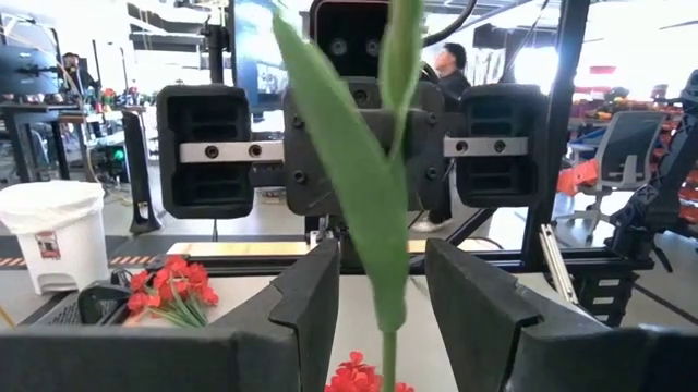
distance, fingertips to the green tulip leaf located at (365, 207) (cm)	2.1
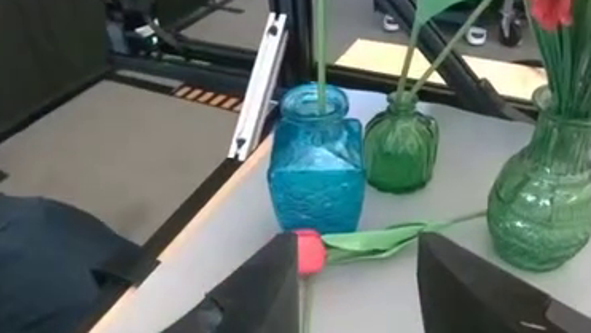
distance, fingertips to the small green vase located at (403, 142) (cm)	33.5
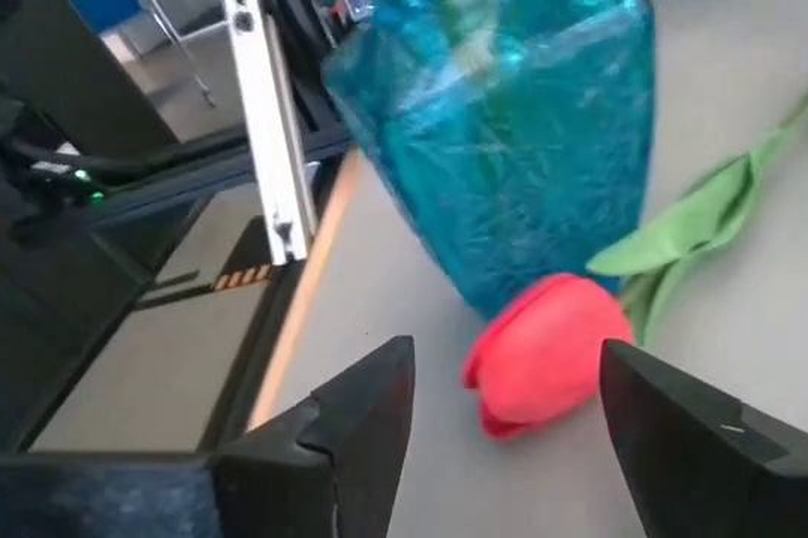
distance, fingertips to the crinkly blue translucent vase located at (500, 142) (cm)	4.7
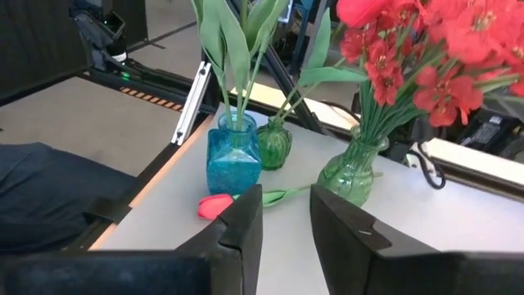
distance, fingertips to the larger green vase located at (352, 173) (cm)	26.1
